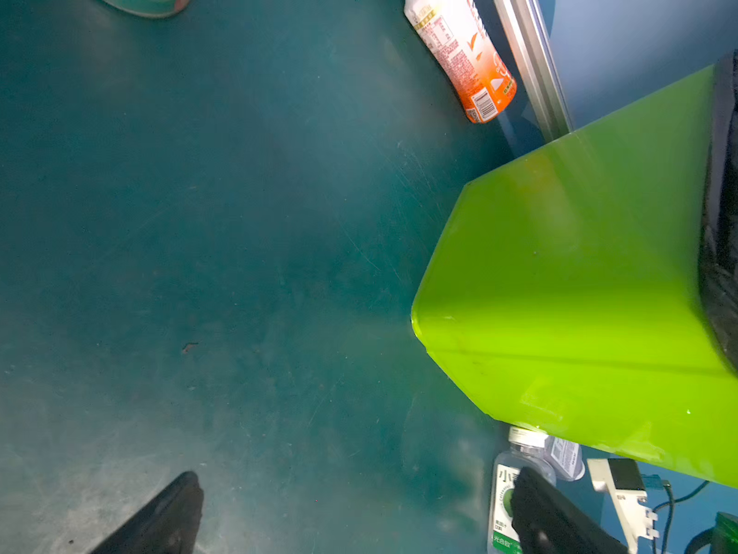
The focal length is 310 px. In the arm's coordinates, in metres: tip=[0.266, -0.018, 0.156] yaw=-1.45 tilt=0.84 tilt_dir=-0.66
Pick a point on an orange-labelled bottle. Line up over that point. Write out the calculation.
Orange-labelled bottle: pixel (465, 63)
Going straight down, the gripper lands at: (217, 403)
Offset right in the image ≈ 0.240 m
Offset up in the image ≈ 0.326 m
Image right, in the arm's axes = (cos(yaw), sin(yaw)) = (cos(-1.45), sin(-1.45)) = (0.121, -0.993)
Image up, in the arm's axes = (-sin(yaw), cos(yaw)) = (0.993, 0.121)
Move = offset right · image right + offset up · image up = 0.240 · (0.121, -0.993) + 0.326 · (0.993, 0.121) = (0.353, -0.199) m
Target = tip + move = (0.266, -0.018) + (0.353, -0.199) = (0.619, -0.217) m
Distance to move = √(0.353² + (-0.199)²) = 0.405 m
Lined up already (within 0.02 m)? 0.405 ≥ 0.02, so no
